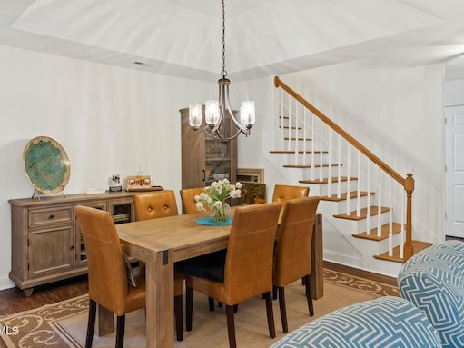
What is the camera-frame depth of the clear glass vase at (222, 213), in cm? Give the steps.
Edges: (219, 201), (219, 222)
Actual span parallel to the image plane: about 18.1 cm
Apparent span = 222 - 201 = 21 px
Focal length: about 360 px
Depth = focal length * actual span / apparent span = 360 * 18.1 / 21 = 310.3 cm
